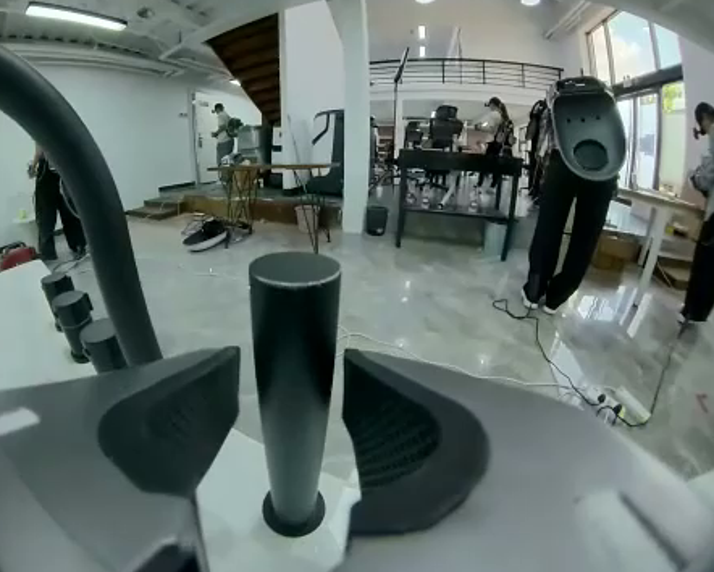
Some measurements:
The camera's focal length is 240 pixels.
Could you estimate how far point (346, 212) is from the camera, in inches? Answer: 98.4 in
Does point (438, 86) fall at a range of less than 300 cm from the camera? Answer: no
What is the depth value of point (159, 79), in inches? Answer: 95.5 in
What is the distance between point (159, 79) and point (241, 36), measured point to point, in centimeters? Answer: 196.8 cm
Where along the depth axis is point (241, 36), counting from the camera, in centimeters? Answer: 209.2 cm
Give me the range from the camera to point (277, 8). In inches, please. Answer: 62.5 in
